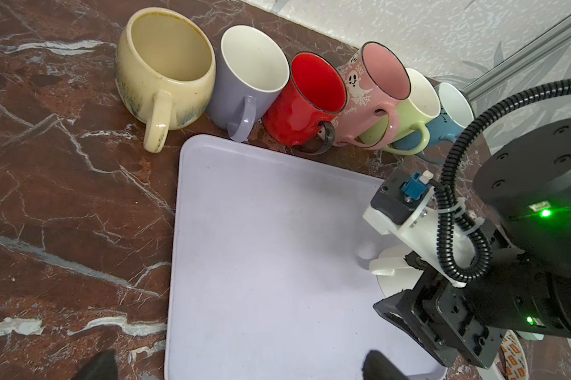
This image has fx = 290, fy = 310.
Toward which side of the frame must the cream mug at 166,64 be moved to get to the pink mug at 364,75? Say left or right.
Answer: right
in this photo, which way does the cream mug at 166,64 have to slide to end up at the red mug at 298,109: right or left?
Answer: right
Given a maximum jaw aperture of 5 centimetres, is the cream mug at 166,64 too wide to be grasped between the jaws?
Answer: Yes
